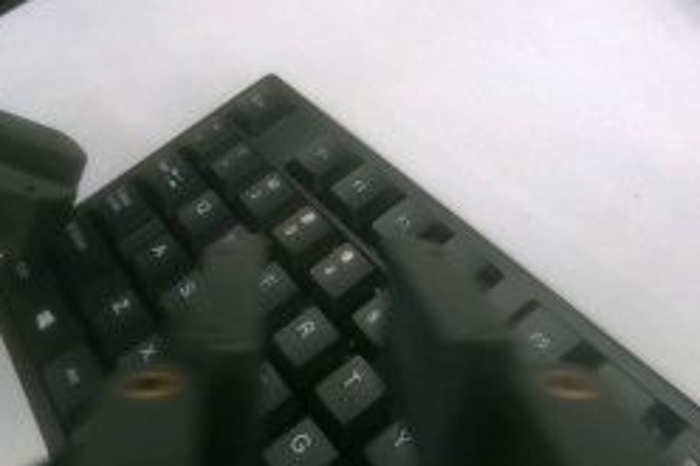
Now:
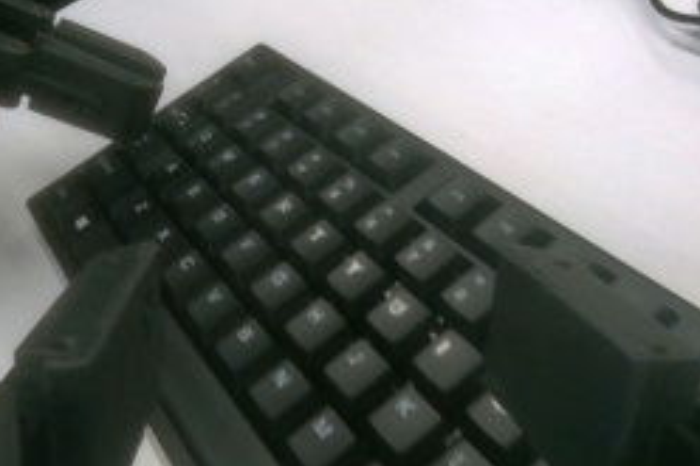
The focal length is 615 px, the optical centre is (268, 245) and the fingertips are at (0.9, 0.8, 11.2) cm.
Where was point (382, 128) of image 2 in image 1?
[431, 217]
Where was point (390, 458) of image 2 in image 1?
out of view
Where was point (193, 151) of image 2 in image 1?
[186, 227]
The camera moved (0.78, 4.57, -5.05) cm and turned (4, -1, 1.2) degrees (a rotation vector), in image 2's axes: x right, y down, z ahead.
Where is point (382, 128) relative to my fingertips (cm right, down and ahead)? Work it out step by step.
Match in image 1: (431, 217)
Lens distortion: small
With the camera's turn undone = (431, 217) rotated by (-4, 1, -1.2) degrees = (442, 256)
Shift in y = 256 − 128 = 128 px
Pixels from centre = 256 − 245 = 11 px
Depth = (focal length × move down − pixels from centre × move ahead) ÷ shift = (615 × 4.57 − 11 × (-5.05)) ÷ 128 = (2810.55 − (-55.55)) ÷ 128 = 2866.1 ÷ 128 = 22.4 cm
Right of the camera = (x − centre x) × depth ÷ focal length = (382 − 268) × 22.4 ÷ 615 = 4.2 cm
Down from the camera = (y − centre y) × depth ÷ focal length = (128 − 245) × 22.4 ÷ 615 = -4.3 cm
Offset = (right, down, depth) − fingertips = (4.2, -4.3, 22.4) − (0.9, 0.8, 11.2) = (3.3, -5.1, 11.2) cm
Between the fingers? no
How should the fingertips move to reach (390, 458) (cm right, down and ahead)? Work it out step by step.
Match in image 1: out of view, so can't triangulate
Depth by eye ≈ 14.8 cm
Right of the camera = (x − centre x) × depth ÷ focal length = (390 − 268) × 14.8 ÷ 615 = 2.9 cm
Down from the camera = (y − centre y) × depth ÷ focal length = (458 − 245) × 14.8 ÷ 615 = 5.1 cm
Offset = (right, down, depth) − fingertips = (2.9, 5.1, 14.8) − (0.9, 0.8, 11.2) = (2.0, 4.3, 3.6) cm
Between the fingers? no
